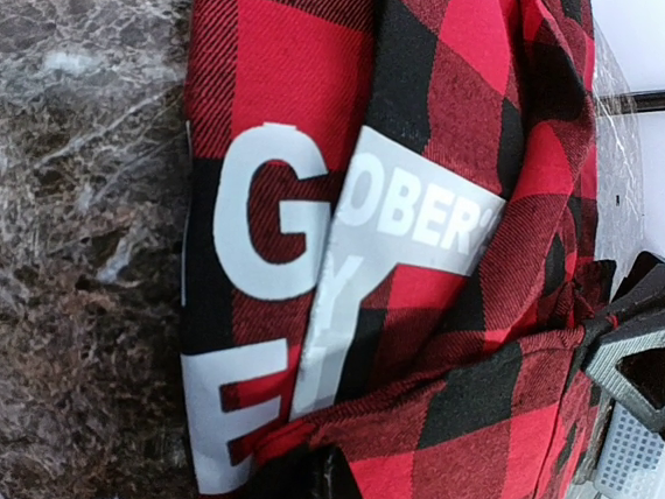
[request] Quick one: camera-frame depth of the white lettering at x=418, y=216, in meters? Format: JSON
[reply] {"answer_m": 0.100}
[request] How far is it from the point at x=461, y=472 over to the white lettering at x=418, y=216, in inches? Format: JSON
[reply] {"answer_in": 3.3}
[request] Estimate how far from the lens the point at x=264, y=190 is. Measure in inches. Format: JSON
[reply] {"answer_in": 3.0}
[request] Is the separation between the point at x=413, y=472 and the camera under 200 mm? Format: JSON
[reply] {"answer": true}
